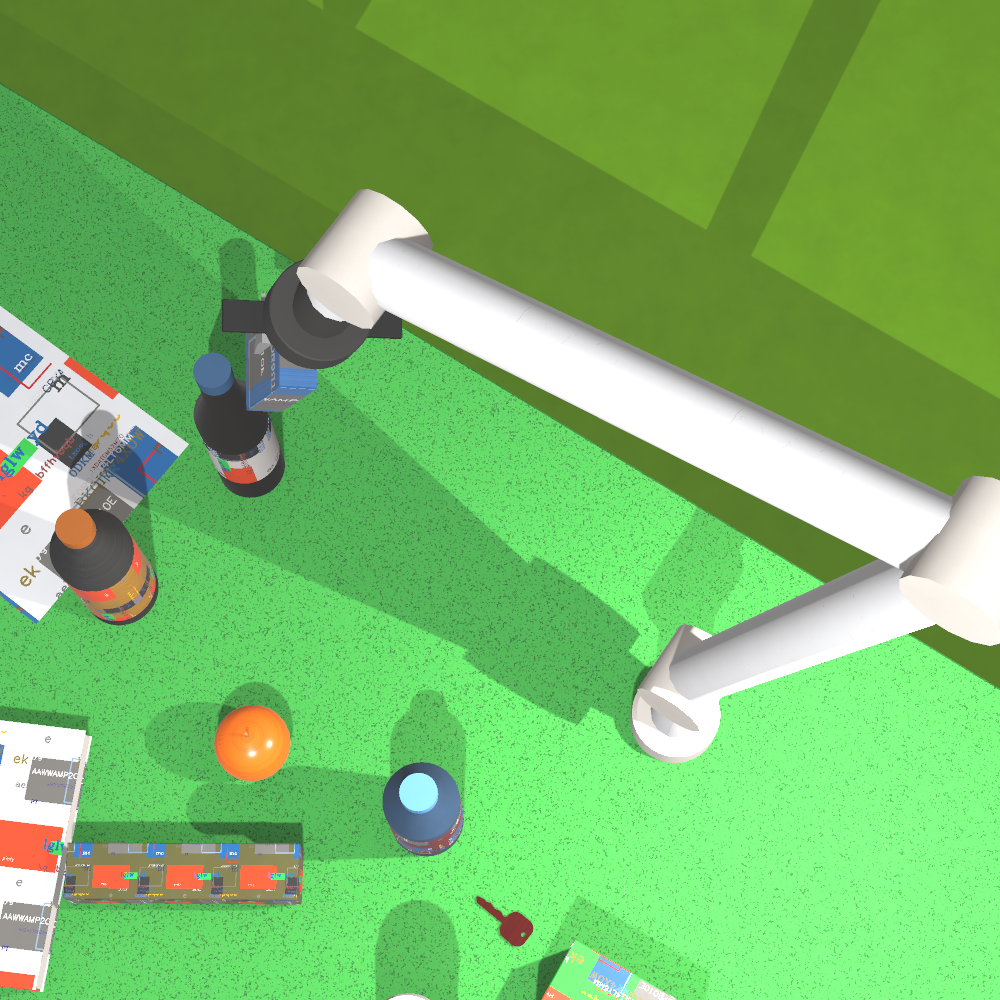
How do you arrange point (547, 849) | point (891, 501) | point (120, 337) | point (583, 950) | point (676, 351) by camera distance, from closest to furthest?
point (891, 501) → point (583, 950) → point (547, 849) → point (120, 337) → point (676, 351)

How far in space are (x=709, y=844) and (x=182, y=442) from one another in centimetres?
59.1

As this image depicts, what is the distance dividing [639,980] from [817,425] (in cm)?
136.9

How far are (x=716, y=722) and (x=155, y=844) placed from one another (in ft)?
1.574

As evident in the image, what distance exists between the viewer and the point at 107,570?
154.3 centimetres

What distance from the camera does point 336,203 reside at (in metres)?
2.851

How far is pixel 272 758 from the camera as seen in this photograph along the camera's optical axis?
1.585 metres

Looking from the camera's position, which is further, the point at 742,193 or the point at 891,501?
the point at 742,193

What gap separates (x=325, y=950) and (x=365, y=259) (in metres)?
0.699

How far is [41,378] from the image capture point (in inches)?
68.70

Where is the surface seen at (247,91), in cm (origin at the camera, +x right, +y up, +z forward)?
(-38.7, 62.7, 291.2)

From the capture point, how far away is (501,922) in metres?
1.585

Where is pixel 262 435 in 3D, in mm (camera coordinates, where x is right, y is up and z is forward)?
(-200, 54, 1596)

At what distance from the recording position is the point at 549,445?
1.719 meters

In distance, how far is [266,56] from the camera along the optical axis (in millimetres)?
2931

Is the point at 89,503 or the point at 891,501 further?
the point at 89,503

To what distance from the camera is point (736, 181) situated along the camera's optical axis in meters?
2.854
